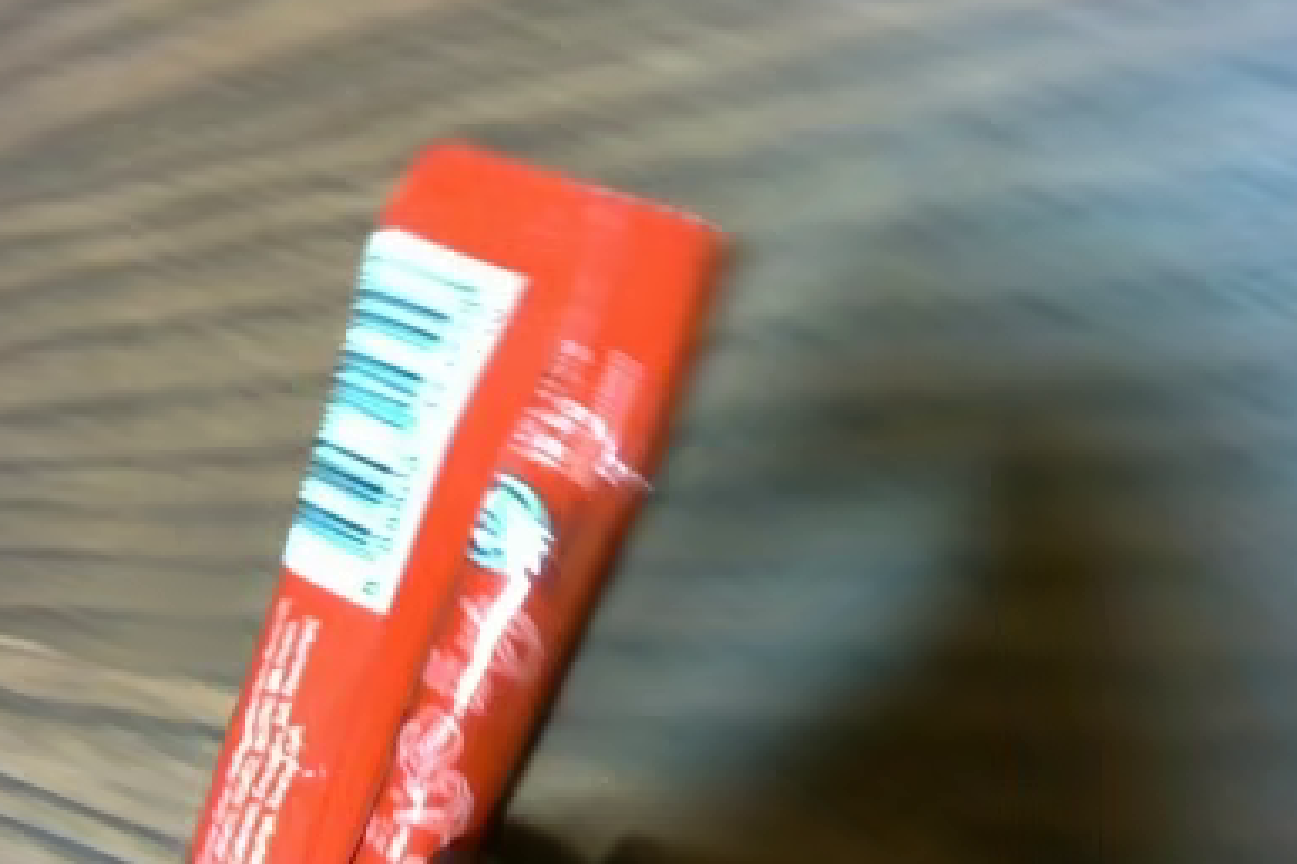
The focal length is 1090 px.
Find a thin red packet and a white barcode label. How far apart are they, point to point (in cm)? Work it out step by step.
Thin red packet: pixel (535, 277), depth ~ 9.9 cm
White barcode label: pixel (438, 297), depth ~ 10.2 cm
Offset in the image plane ~ 0.9 cm
Depth offset = 10.2 - 9.9 = 0.3 cm
Total distance = sqrt(offset in the image plane**2 + depth offset**2) = sqrt(0.9**2 + 0.3**2) = 0.9 cm
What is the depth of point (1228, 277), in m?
0.081
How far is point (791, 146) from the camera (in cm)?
9.4
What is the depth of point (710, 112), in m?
0.097
